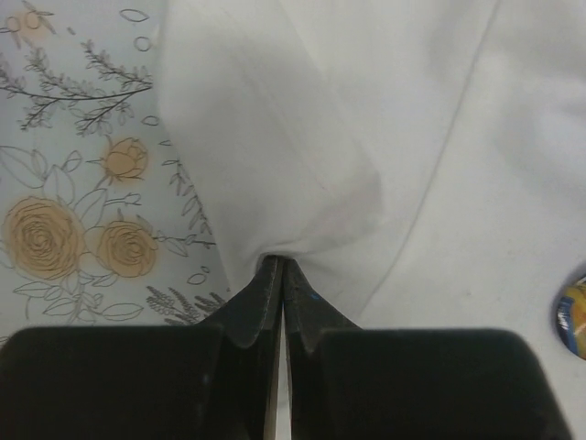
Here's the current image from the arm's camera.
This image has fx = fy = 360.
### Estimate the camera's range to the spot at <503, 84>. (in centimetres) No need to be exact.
Roughly 14 cm from the viewpoint.

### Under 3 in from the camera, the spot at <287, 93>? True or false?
false

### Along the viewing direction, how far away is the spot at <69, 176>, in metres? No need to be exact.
Maybe 0.16 m.

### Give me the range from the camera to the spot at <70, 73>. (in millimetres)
Looks like 150 mm.

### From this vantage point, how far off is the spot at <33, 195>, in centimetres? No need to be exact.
Roughly 16 cm from the viewpoint.

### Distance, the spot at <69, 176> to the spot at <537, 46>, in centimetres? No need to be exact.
Around 20 cm, point to point.

